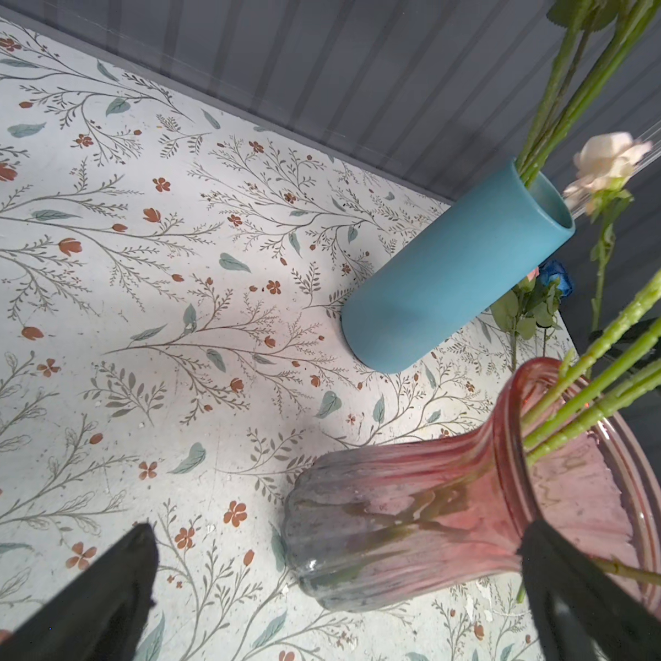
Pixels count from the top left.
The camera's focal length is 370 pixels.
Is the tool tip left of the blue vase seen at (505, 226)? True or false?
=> True
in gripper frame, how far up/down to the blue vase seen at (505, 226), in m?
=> Up: 0.031 metres
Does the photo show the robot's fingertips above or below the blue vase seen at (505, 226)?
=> Below
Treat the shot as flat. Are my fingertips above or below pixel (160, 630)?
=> Above
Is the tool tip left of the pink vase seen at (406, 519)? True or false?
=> True
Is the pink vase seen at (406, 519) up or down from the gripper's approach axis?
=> Down
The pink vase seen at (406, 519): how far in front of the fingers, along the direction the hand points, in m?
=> Roughly 0.071 metres
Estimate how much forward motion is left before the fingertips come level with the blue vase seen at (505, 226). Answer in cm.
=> Roughly 20.3 centimetres
